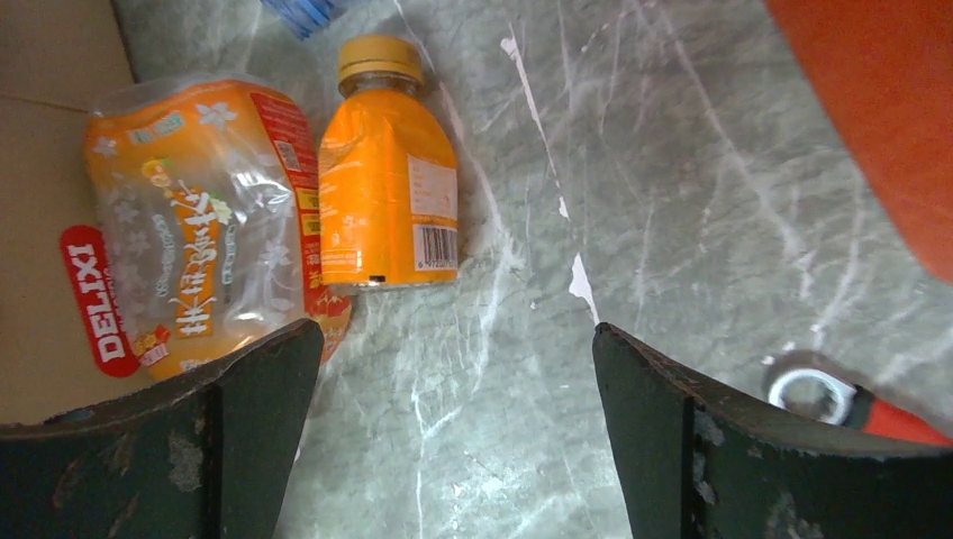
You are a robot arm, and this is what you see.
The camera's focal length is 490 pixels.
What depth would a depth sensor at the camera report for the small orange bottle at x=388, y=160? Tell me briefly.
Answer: Depth: 8 in.
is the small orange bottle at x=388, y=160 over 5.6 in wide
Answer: no
